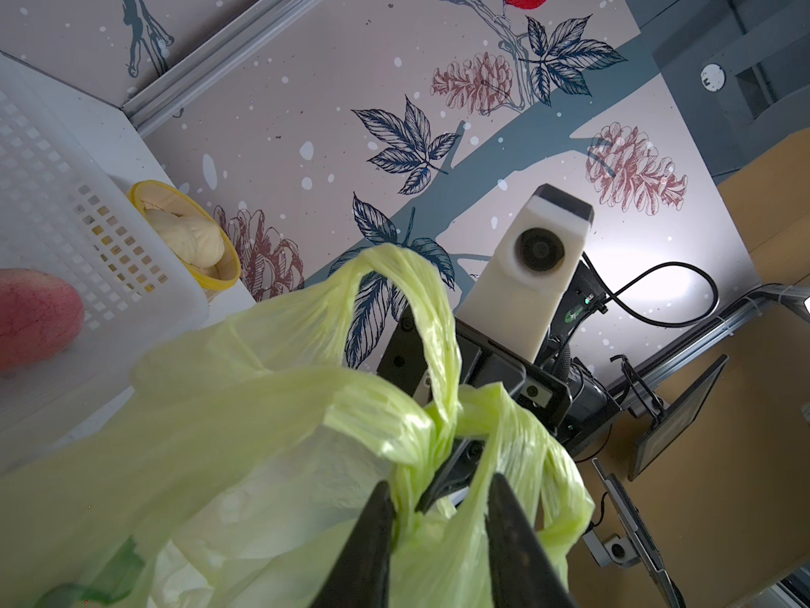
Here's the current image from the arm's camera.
How far is the white basket at <41, 212> from the end effector fingertips in cm? Reply in plain English. About 42.6 cm from the white basket at <41, 212>.
